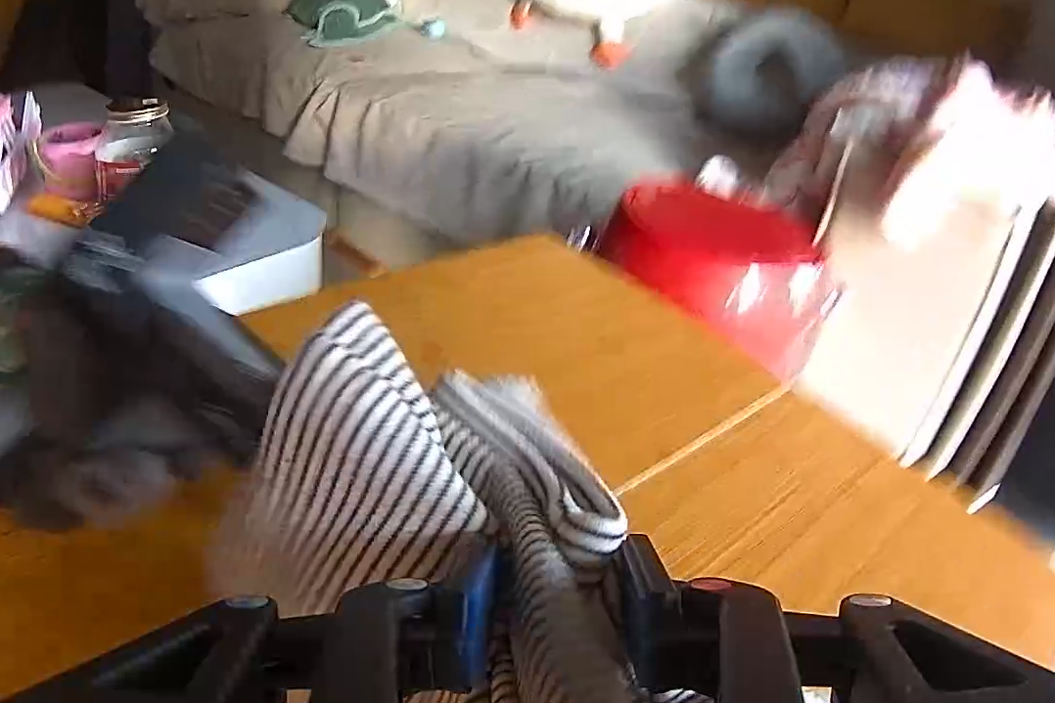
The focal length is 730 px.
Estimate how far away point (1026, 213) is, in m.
0.759
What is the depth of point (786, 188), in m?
0.979
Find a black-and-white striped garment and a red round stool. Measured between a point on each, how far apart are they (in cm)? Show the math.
Black-and-white striped garment: at (375, 477), depth: about 14.3 cm
Red round stool: at (744, 265), depth: about 64.6 cm
Gap across the image: about 24.3 cm
Depth gap = 64.6 - 14.3 = 50.3 cm
Total distance = sqrt(gap across the image^2 + depth gap^2) = sqrt(24.3^2 + 50.3^2) = 55.9 cm
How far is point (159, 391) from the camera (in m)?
0.243
